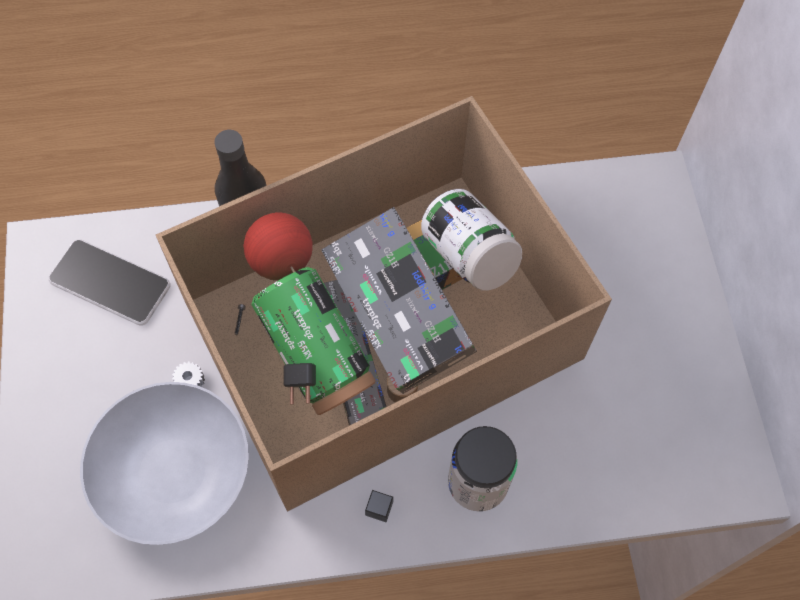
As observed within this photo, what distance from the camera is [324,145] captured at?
222.4 centimetres

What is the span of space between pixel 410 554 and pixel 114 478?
0.347 meters

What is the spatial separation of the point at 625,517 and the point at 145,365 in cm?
59.4

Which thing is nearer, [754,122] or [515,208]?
[754,122]

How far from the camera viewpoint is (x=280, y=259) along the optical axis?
1.100 metres

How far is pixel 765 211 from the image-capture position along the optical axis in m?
1.109

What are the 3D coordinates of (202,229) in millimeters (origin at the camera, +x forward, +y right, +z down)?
(1118, -222, -79)

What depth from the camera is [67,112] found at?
7.405 feet

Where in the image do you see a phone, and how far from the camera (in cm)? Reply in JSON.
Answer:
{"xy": [109, 282], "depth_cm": 124.5}

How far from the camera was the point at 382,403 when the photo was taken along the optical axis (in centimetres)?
114.1

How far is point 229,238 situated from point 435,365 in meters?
0.289

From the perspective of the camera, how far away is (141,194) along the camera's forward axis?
2.166 meters

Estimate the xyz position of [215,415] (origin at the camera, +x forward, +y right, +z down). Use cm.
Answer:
(115.6, -21.4, 13.4)

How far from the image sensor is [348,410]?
1137 millimetres

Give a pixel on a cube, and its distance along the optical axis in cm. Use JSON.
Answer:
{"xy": [379, 506], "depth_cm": 111.0}

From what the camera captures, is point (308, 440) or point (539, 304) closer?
point (308, 440)

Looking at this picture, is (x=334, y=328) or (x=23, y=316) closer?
(x=334, y=328)

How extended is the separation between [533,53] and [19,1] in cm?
123.7

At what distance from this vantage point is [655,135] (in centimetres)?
224.2
